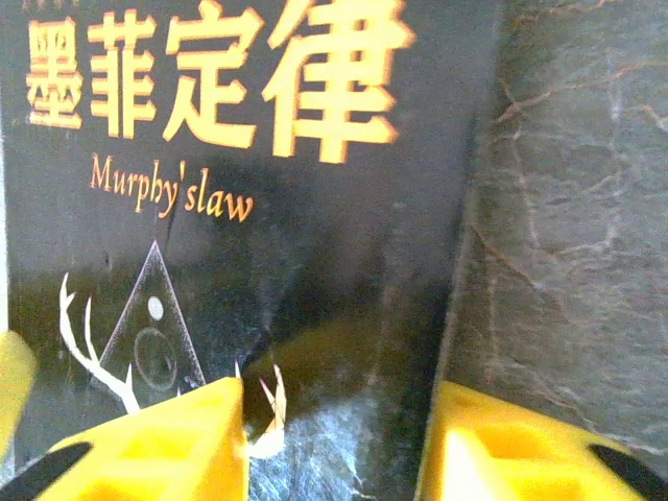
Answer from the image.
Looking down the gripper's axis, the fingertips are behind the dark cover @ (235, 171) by 31 mm.
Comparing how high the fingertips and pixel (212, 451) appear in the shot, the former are higher.
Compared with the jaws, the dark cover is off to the left.
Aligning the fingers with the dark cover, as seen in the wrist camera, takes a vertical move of 45 mm up.
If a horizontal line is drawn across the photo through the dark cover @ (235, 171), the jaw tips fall below it.
